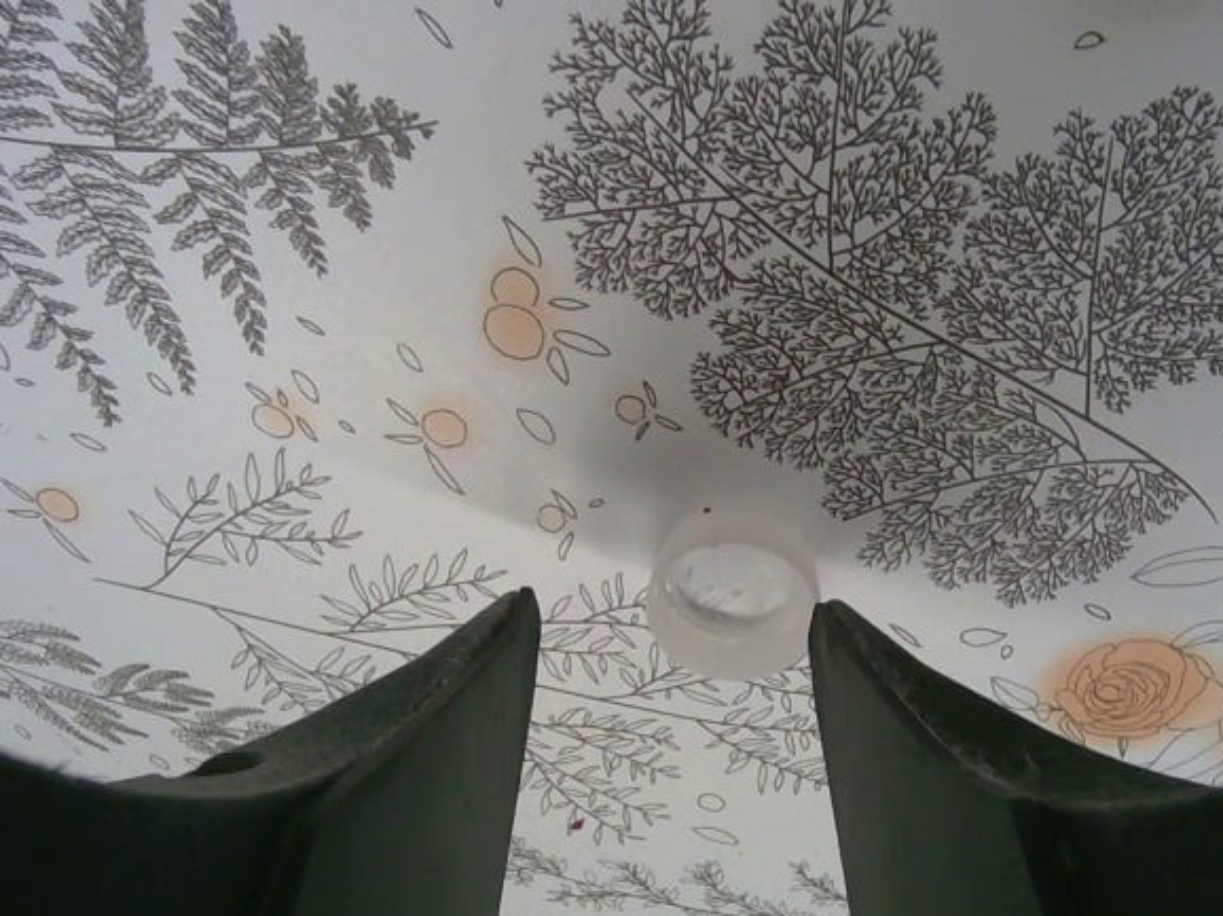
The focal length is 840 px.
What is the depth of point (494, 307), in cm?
14.5
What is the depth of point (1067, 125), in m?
0.12
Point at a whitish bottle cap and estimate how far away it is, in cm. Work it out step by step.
Pixel: (728, 599)
Edges: (648, 594), (817, 594)
Size in the image = 817 − 648 = 169 px
True size ≈ 3.4 cm
Depth = focal length × true size / size in the image = 840 × 3.4 / 169 = 16.9 cm
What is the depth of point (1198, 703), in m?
0.17
